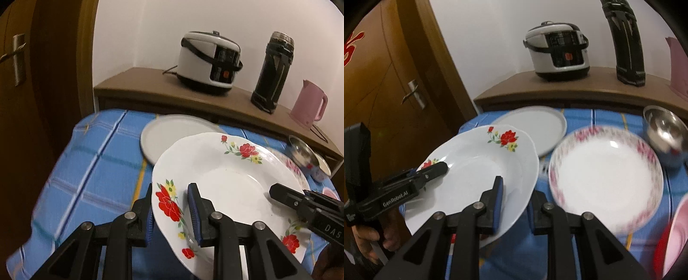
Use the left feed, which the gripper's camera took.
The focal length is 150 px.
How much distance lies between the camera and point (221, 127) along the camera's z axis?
1.239 feet

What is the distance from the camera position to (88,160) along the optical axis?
20.9cm

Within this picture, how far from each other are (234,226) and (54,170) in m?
0.263

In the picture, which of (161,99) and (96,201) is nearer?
(96,201)

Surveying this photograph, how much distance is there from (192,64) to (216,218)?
435mm

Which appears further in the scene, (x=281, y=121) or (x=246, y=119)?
(x=281, y=121)

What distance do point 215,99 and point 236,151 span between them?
29.9cm

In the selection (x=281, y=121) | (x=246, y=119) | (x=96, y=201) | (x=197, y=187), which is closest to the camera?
(x=197, y=187)

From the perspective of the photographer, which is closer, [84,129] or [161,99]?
[84,129]

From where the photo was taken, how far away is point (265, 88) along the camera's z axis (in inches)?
17.09

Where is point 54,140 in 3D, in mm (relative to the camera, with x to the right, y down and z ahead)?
(-418, -6, 393)

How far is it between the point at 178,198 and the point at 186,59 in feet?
1.409

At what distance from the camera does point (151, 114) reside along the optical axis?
363 millimetres

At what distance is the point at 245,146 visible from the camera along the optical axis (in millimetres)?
166

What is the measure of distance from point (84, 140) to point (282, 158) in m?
0.445

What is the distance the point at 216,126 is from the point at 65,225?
362mm

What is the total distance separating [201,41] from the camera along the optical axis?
351mm

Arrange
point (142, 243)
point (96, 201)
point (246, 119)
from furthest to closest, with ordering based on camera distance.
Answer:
point (246, 119) > point (96, 201) > point (142, 243)

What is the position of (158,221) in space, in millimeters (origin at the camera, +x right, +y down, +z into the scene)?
(-8, 50, 80)

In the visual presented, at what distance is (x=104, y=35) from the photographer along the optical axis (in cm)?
31.6

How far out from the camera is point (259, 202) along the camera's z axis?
0.131 meters

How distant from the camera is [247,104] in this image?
0.475 m

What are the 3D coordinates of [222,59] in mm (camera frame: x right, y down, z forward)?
(151, -246, 371)
